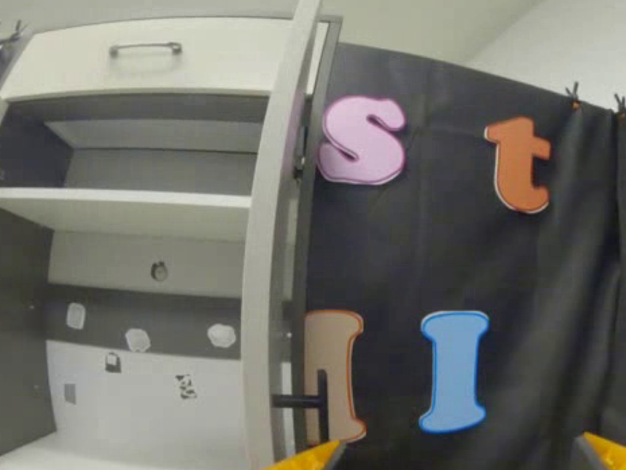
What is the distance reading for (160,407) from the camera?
0.724 metres

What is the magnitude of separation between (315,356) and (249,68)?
59.6cm

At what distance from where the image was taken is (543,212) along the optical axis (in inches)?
35.69

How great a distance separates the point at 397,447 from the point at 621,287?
699 millimetres

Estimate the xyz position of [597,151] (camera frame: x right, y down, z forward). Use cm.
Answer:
(74.2, -27.6, 95.6)

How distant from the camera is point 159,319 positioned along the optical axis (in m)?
0.757

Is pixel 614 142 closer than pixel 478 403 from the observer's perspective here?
No

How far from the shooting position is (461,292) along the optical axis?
863 mm

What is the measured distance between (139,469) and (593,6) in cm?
219.1

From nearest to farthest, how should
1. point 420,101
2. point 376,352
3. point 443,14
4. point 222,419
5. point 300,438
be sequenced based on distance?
point 300,438 → point 222,419 → point 376,352 → point 420,101 → point 443,14

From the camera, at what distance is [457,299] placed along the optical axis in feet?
2.822

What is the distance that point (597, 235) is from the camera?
880mm

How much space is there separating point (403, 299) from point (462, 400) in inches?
11.26

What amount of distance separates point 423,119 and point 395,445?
0.820 metres

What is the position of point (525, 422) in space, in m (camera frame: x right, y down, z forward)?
(0.459, 0.492, 0.809)

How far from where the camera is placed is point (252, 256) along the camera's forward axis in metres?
0.250

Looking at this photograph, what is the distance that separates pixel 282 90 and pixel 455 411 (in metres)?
0.825

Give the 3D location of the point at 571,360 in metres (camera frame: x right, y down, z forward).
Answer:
(0.590, 0.337, 0.834)

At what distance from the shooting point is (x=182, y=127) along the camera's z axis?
645 millimetres

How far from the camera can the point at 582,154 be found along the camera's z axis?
95.0 centimetres

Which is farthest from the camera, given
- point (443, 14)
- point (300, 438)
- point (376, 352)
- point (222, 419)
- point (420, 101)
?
point (443, 14)

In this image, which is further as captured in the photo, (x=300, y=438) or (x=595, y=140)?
(x=595, y=140)

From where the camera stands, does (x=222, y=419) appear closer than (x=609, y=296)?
Yes
